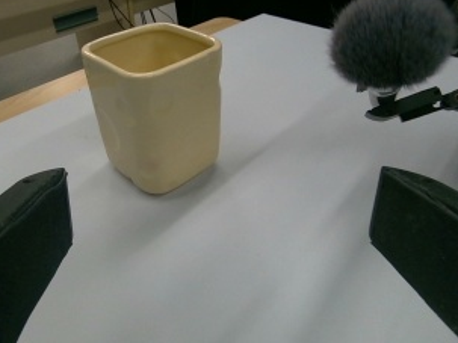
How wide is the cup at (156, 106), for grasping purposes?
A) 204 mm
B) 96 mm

B

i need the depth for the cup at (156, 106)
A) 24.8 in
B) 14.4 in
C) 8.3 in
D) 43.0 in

C

